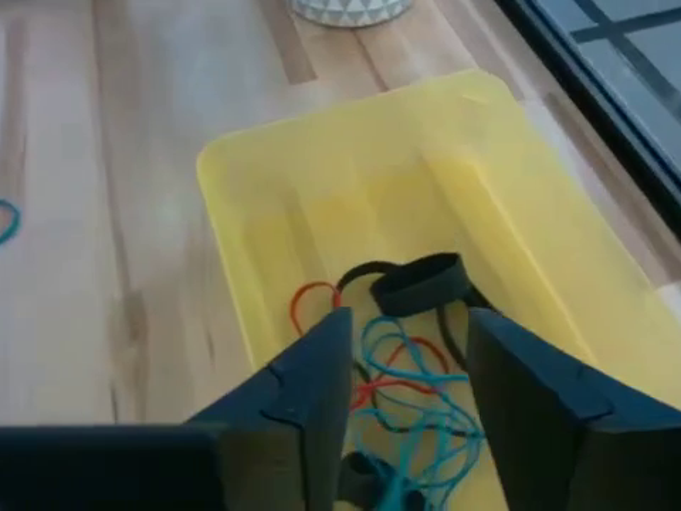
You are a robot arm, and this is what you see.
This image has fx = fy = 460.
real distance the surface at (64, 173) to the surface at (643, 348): 0.390 meters
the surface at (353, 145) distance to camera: 0.296 meters
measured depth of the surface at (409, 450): 0.235 meters
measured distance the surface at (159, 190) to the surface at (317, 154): 0.117 meters
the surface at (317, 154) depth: 0.291 meters
